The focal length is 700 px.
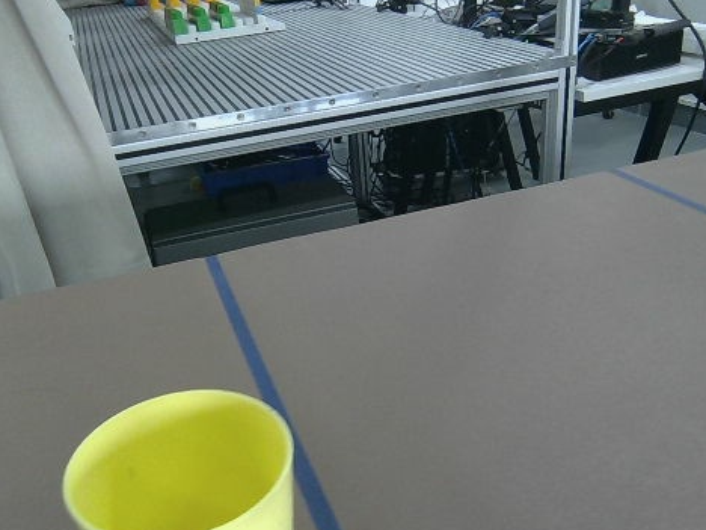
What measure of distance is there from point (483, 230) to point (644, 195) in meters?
0.159

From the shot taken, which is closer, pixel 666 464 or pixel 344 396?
pixel 666 464

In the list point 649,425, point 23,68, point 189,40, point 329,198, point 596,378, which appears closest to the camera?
point 649,425

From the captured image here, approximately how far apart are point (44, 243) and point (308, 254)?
2.083 ft

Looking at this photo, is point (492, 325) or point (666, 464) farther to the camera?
point (492, 325)

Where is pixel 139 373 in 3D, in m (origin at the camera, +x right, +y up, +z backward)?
(-0.136, -0.069, -0.444)

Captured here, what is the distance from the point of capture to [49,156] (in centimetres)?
100.8

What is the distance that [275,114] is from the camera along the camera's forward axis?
116.6 cm

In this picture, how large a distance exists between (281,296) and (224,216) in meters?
1.046

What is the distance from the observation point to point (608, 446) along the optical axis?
35.5 centimetres

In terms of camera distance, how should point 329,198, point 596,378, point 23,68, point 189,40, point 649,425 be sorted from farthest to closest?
point 189,40 > point 329,198 > point 23,68 > point 596,378 > point 649,425

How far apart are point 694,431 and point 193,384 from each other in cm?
28.0

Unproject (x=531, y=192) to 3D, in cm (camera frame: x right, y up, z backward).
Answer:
(16.7, 6.8, -66.0)

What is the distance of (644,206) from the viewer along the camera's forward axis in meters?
0.616

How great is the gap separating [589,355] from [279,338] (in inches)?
7.70

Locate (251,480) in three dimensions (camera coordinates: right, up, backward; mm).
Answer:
(-40, -85, -277)

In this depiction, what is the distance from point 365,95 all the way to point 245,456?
101.1 centimetres

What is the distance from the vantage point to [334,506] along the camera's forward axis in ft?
1.090

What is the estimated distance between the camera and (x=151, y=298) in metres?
0.531

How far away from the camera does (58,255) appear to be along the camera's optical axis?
106.3cm

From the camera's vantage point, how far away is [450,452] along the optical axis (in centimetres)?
35.9

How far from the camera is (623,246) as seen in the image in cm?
54.9

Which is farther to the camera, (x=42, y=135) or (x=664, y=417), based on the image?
(x=42, y=135)
